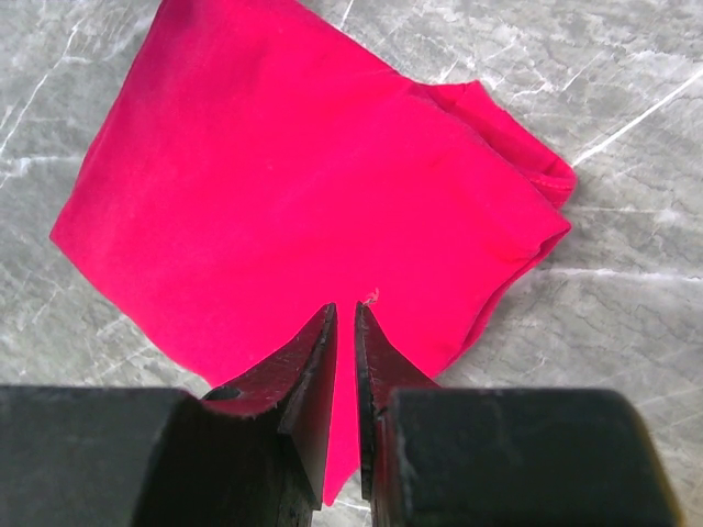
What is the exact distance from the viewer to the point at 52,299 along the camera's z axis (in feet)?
1.153

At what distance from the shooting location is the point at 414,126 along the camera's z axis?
190 millimetres

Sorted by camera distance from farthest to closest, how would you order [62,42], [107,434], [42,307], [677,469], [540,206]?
1. [42,307]
2. [62,42]
3. [677,469]
4. [540,206]
5. [107,434]

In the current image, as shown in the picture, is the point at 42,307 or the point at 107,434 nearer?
the point at 107,434

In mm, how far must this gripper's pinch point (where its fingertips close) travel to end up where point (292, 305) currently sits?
83

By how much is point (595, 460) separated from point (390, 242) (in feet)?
0.579

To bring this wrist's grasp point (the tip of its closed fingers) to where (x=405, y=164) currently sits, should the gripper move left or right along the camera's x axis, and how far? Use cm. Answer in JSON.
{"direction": "right", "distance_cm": 2.6}

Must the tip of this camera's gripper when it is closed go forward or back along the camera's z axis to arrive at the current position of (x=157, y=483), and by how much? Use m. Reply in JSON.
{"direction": "back", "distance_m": 0.116}

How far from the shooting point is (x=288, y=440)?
66 mm

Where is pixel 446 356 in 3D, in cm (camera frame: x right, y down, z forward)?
(4.2, 4.6, 20.7)

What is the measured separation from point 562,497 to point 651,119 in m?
0.207

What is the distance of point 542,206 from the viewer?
0.567 feet

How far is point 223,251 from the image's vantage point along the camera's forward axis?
230mm

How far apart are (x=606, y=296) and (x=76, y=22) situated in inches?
14.96

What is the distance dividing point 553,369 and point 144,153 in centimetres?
25.3

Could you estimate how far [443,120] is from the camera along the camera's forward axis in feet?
0.610

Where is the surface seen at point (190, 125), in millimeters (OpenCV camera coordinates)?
(-94, -75, 238)

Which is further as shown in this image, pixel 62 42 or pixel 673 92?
pixel 62 42

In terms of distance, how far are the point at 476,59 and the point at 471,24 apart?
0.017 metres

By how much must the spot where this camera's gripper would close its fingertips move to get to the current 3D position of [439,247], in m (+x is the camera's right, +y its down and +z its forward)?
(0.042, -0.025, 0.048)

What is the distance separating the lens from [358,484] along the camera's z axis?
0.867 ft

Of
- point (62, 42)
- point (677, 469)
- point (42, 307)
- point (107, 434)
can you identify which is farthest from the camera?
point (42, 307)

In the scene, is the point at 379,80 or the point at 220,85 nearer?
the point at 379,80

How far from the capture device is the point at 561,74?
0.195 meters

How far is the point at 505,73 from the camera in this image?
0.204m

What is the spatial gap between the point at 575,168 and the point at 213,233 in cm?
18.3

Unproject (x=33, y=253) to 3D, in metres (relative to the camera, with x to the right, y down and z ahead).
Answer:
(-0.269, -0.007, 0.353)
